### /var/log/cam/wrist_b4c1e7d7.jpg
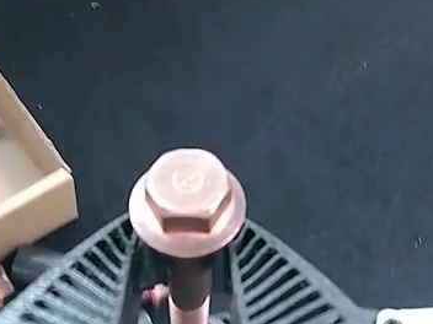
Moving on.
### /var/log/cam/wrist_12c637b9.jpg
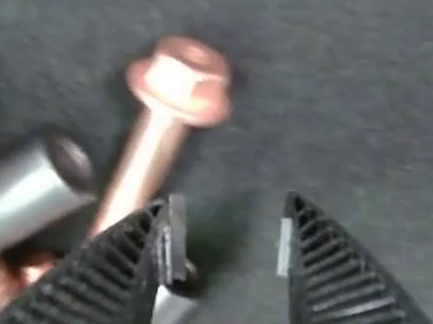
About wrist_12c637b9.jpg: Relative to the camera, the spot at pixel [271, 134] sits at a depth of 15.1cm.
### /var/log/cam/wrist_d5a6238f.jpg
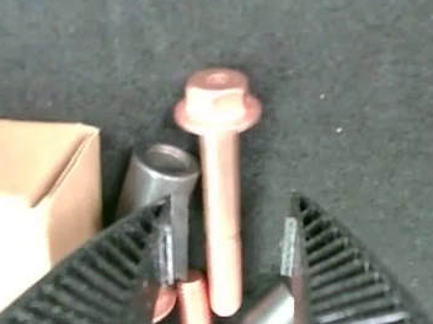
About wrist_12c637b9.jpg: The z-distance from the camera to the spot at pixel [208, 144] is 15.3cm.
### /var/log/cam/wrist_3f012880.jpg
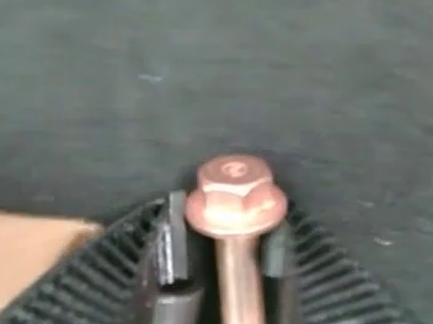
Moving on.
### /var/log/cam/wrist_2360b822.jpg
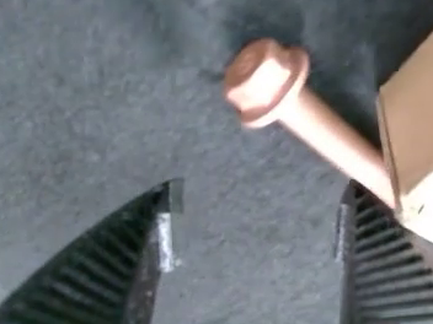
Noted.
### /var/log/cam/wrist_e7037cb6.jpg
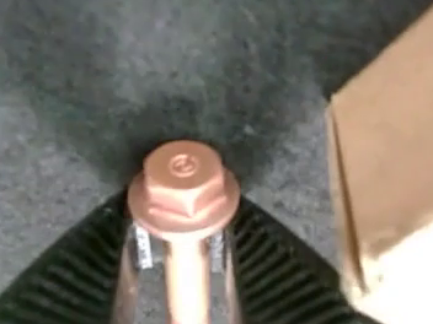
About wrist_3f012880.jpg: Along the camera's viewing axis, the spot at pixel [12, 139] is 10.6cm out.
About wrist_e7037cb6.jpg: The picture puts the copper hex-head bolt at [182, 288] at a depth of 12.6cm.
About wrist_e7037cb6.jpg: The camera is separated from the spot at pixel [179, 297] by 12.8cm.
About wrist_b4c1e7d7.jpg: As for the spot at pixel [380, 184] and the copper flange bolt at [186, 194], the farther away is the spot at pixel [380, 184].
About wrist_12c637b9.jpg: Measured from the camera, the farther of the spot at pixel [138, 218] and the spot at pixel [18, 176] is the spot at pixel [18, 176].
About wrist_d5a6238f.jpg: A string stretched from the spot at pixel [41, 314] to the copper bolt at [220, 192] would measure 5.6cm.
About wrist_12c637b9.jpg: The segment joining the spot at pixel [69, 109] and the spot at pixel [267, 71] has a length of 5.3cm.
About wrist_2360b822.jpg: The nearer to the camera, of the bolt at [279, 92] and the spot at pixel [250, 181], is the bolt at [279, 92].
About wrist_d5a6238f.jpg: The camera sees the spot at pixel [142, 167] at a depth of 13.7cm.
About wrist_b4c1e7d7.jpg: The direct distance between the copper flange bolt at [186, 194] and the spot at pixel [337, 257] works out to 21.3cm.
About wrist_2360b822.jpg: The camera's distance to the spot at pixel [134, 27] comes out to 12.3cm.
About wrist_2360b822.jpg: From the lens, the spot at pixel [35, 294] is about 9.2cm away.
